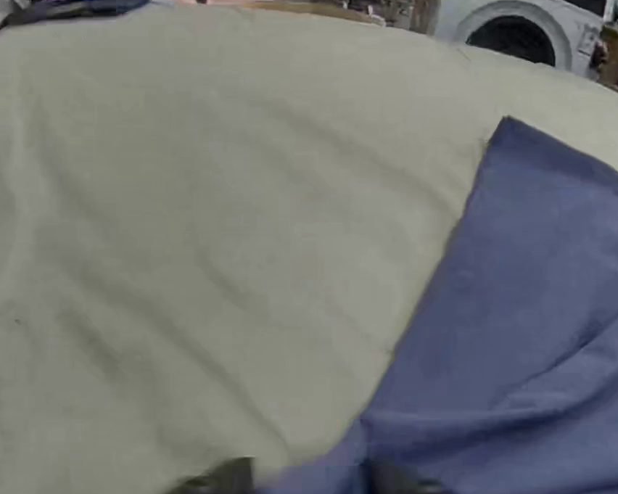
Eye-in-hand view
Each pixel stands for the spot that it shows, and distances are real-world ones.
The distance separating the spot at pixel <4, 6> and the spot at pixel <328, 327> is roughly 408.3 cm.
Taking depth into account, the spot at pixel <564, 159> and the spot at pixel <355, 245> are 24.2 cm apart.
The depth of the spot at pixel <523, 404> is 15.6 cm.
